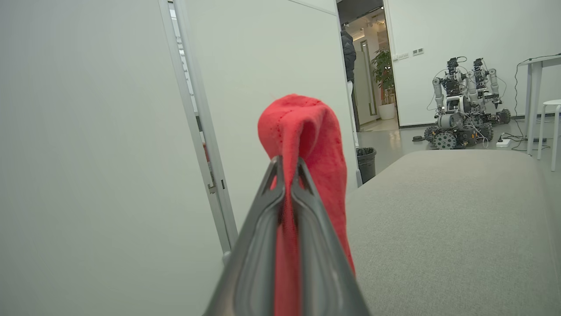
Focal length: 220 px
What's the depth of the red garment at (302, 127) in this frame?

93 mm.

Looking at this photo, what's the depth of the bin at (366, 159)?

1502 mm.

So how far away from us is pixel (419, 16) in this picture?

3164 mm.

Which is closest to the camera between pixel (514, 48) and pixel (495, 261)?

Pixel (495, 261).

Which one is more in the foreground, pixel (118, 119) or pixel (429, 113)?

Pixel (118, 119).

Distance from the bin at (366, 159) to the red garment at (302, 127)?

1529 mm.

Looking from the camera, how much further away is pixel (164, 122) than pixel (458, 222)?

176 mm.

